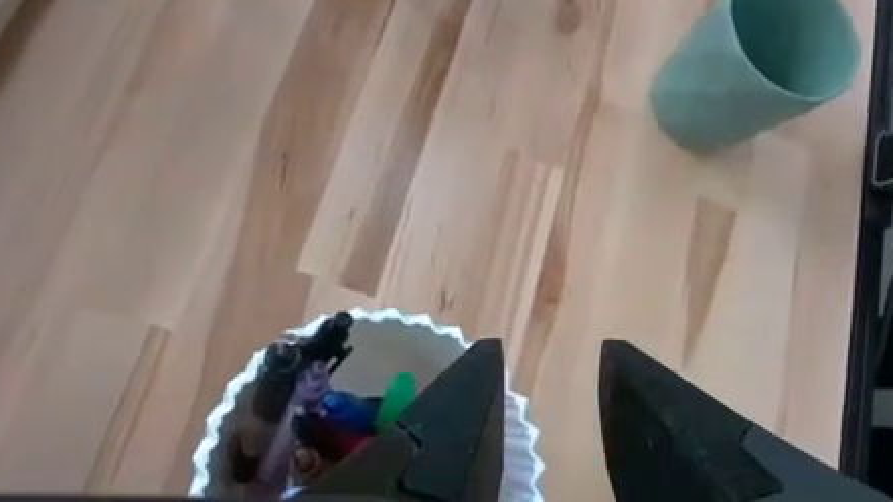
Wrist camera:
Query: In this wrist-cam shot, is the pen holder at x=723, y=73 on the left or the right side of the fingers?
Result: Right.
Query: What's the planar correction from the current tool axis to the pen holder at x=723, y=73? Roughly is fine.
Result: Right by 0.11 m and up by 0.03 m.
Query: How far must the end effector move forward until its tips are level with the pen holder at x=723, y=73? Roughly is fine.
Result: 0.29 m.
